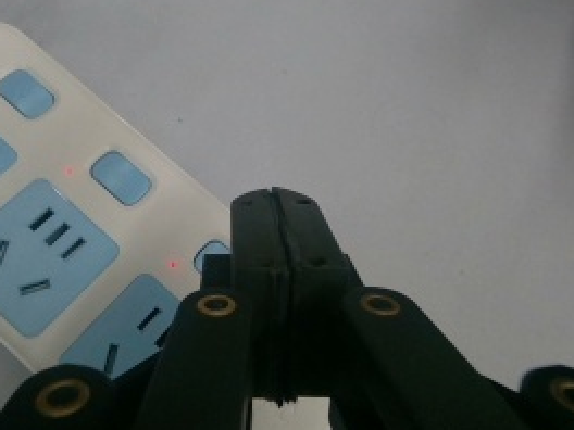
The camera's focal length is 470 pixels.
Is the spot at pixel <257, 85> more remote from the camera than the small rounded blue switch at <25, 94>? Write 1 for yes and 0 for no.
1
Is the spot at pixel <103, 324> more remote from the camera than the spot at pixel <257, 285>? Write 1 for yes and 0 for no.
1
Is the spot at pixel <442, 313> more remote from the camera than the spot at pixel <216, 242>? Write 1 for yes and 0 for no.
1
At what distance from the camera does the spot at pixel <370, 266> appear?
approx. 7.2 inches
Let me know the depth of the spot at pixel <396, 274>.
approx. 7.2 inches
